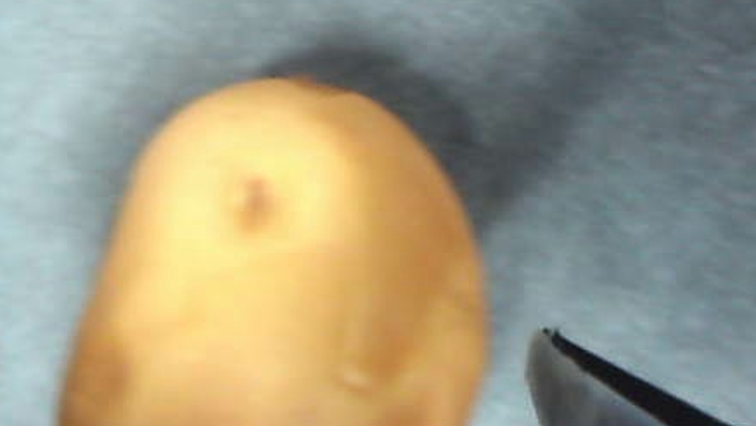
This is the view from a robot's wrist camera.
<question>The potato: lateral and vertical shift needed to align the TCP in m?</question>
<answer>The offset is 0.001 m left and 0.020 m up.</answer>
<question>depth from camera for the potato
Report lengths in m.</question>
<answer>The depth is 0.099 m.</answer>
